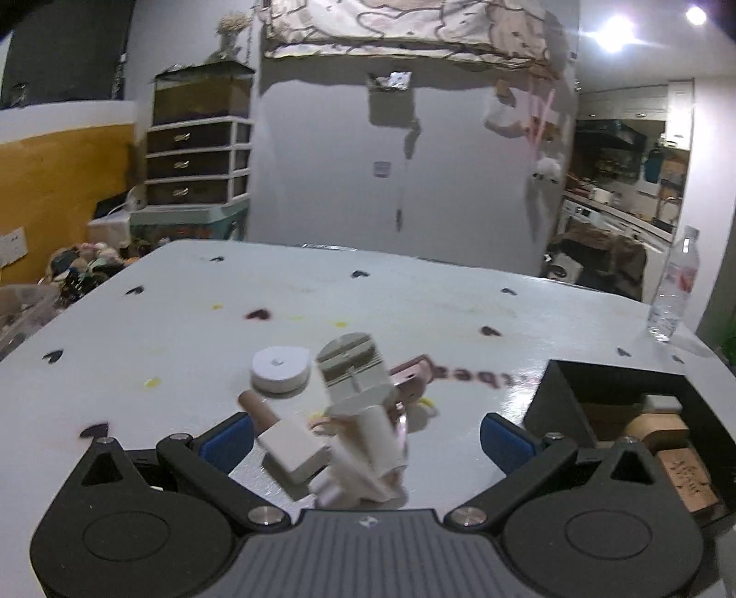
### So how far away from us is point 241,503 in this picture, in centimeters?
6.3 centimeters

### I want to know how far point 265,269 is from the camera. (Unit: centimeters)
52.3 centimeters

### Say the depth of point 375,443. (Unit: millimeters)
211 millimeters

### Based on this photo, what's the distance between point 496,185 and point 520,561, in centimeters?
123.6 centimeters

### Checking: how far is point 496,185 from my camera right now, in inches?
41.7 inches

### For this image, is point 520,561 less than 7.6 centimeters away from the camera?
yes

